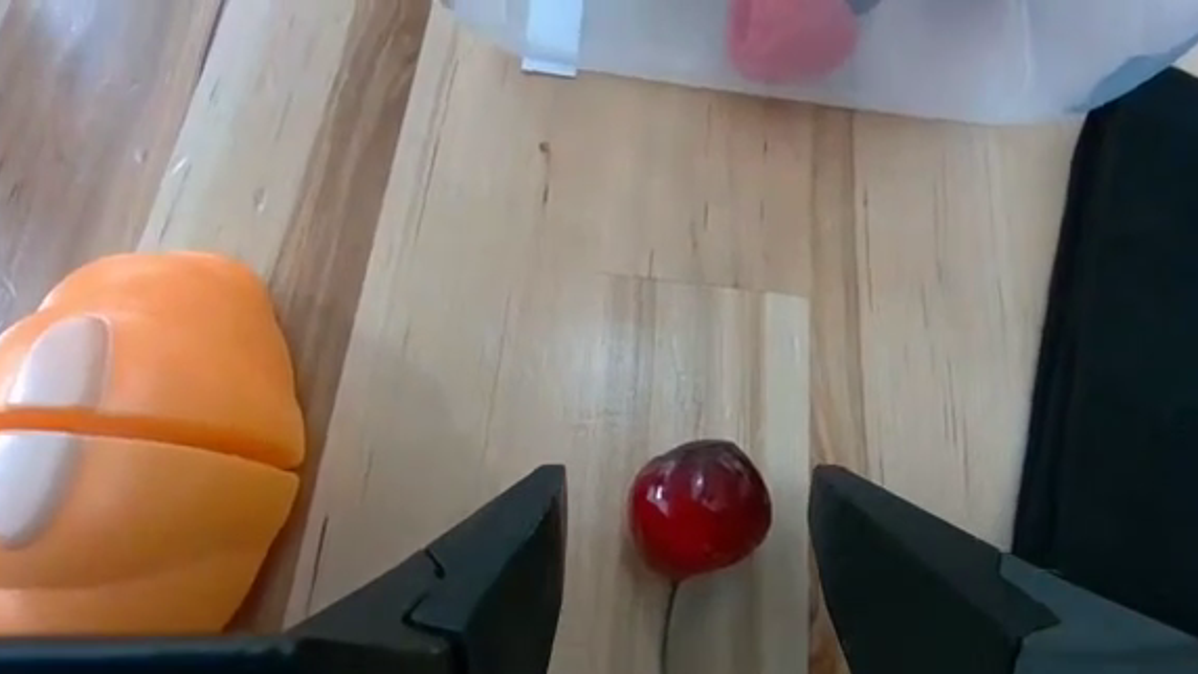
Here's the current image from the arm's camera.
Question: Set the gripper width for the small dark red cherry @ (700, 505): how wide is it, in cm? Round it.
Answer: approx. 2 centimeters

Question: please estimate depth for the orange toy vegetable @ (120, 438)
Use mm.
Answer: approx. 88 millimeters

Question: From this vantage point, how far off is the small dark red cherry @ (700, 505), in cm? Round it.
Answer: approx. 10 centimeters

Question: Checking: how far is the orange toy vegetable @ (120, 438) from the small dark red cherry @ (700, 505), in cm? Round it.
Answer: approx. 8 centimeters

